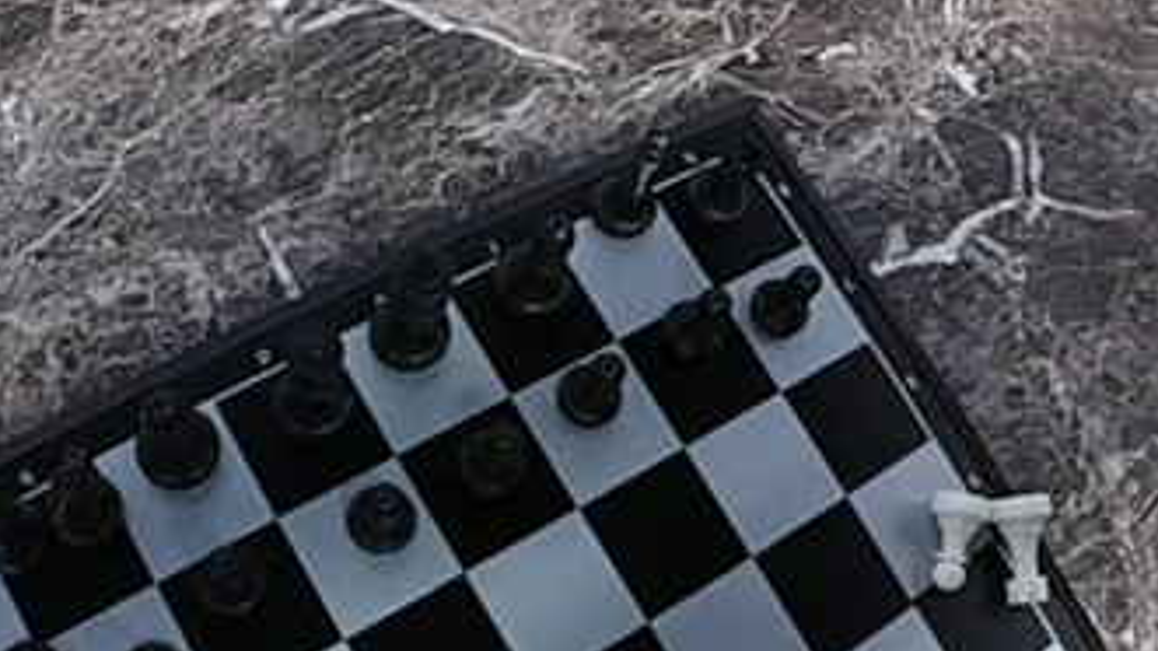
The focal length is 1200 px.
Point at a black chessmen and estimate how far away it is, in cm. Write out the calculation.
Location: (176, 442)
Edges: (178, 393), (178, 491)
Size in pixels = 491 - 393 = 98 px
Actual size ≈ 2.2 cm
Depth = focal length · actual size / size in pixels = 1200 · 2.2 / 98 = 26.9 cm
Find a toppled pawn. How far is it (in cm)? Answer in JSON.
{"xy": [589, 397], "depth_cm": 28.3}
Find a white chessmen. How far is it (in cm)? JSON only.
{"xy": [963, 512], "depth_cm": 29.3}
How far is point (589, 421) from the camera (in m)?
0.287
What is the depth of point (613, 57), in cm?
34.8
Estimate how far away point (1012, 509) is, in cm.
29.5
